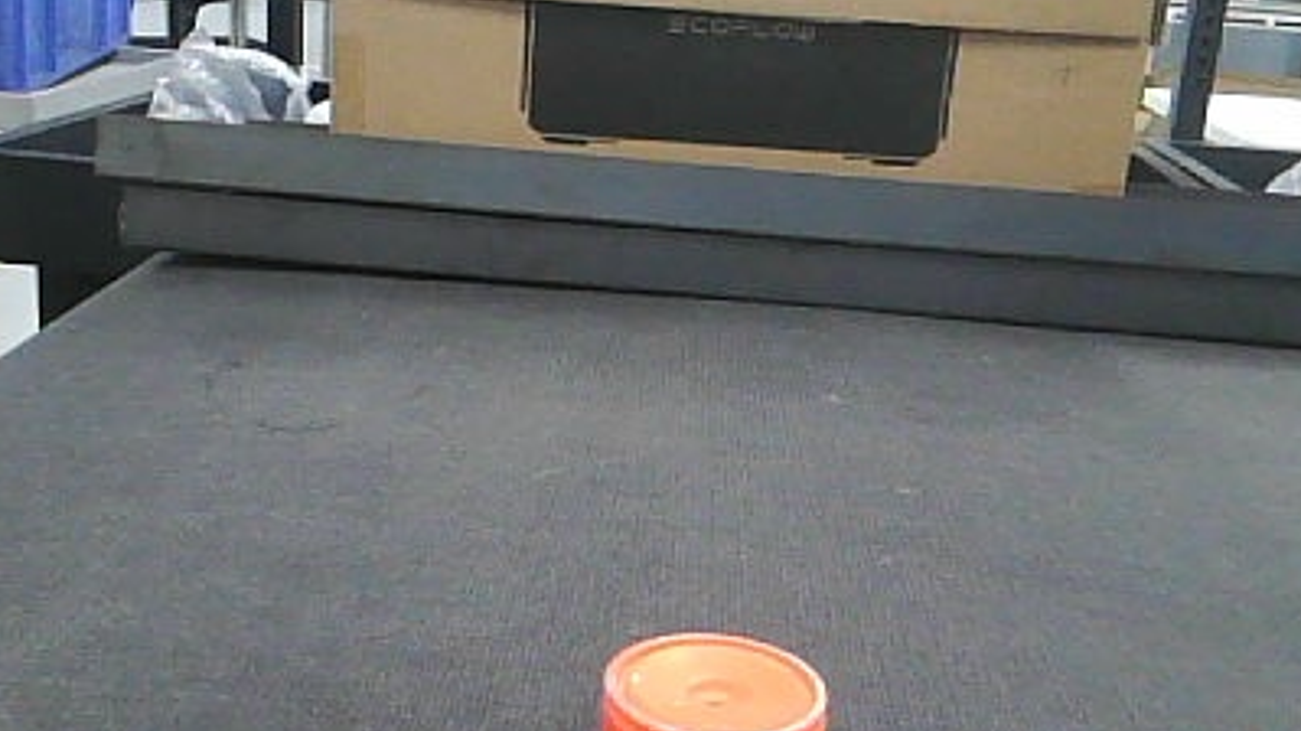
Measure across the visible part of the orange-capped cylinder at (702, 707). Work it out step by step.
Actual size ≈ 4.4 cm
Edges: (601, 703), (826, 713)
Apparent size = √((826 − 601)² + (713 − 703)²) = 225 px
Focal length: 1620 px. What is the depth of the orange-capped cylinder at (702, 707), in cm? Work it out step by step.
Distance = focal length × actual size ÷ apparent size = 1620 × 4.4 ÷ 225 = 31.7 cm
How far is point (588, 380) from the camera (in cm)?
77.4
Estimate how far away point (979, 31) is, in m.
0.904
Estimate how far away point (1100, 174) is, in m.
0.937
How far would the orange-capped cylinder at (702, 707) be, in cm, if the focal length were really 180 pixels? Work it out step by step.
Distance = focal length × actual size ÷ apparent size = 180 × 4.4 ÷ 225 = 3.5 cm
